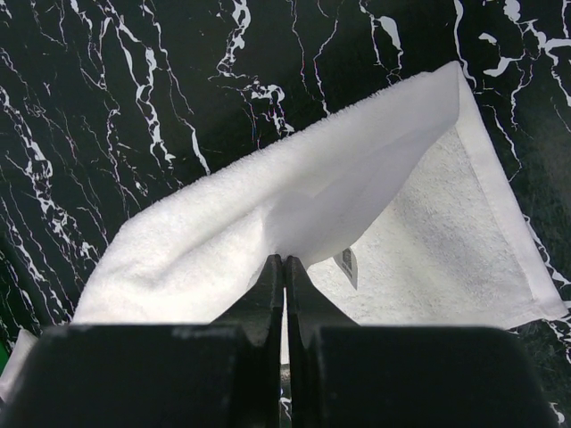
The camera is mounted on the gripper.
the surface at (446, 288) camera distance: 0.277 meters
camera range gap the surface at (245, 37) over the surface at (531, 15): 0.076 meters
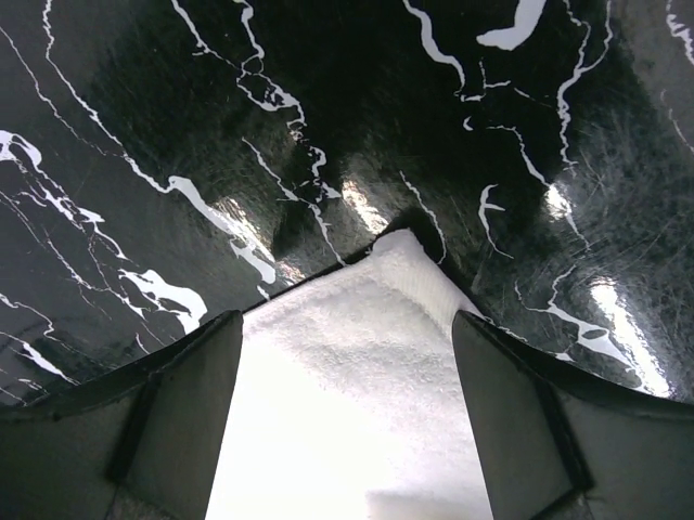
the surface at (77, 15) camera distance: 0.115 meters
camera range gap the surface at (476, 419) over the surface at (364, 21): 0.020 meters
